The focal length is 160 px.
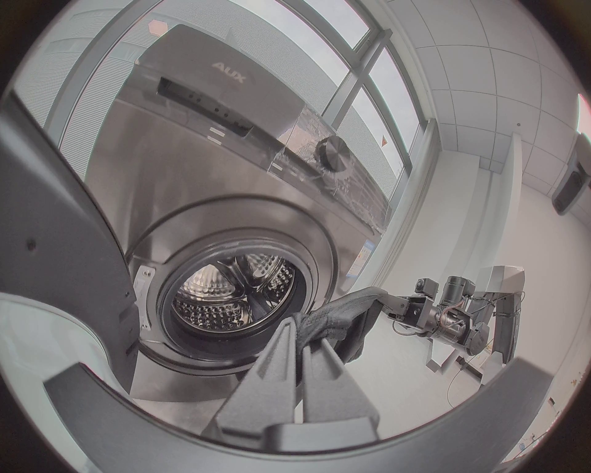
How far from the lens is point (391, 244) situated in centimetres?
175.3

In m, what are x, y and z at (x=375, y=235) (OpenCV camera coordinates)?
(0.215, -0.003, 0.404)

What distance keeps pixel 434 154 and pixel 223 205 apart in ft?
9.577

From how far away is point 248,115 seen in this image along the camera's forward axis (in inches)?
5.88

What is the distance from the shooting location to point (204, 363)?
27.6 centimetres

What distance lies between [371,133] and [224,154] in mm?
1622

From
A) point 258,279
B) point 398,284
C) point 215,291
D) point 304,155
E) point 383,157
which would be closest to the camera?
point 304,155

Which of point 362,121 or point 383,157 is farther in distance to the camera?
point 383,157

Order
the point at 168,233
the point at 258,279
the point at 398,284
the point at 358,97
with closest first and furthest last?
the point at 168,233 → the point at 258,279 → the point at 358,97 → the point at 398,284

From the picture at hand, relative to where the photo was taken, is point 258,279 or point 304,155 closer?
point 304,155

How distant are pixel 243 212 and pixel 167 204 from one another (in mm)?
97

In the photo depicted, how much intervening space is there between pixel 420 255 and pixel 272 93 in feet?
8.369

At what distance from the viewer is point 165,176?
5.54 inches

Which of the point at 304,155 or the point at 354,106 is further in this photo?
the point at 354,106

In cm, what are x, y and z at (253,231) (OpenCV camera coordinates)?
(-6.3, -0.8, 23.4)

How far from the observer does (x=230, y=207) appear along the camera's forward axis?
200 mm

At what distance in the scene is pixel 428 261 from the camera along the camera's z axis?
5.999ft

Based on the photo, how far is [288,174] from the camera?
21.3cm

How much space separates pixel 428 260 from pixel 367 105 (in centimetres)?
206.2

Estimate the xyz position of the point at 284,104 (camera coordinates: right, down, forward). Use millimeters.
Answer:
(-15, -170, 170)

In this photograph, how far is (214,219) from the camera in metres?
0.196

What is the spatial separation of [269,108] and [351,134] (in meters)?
1.286

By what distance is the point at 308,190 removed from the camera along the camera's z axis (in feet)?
0.787
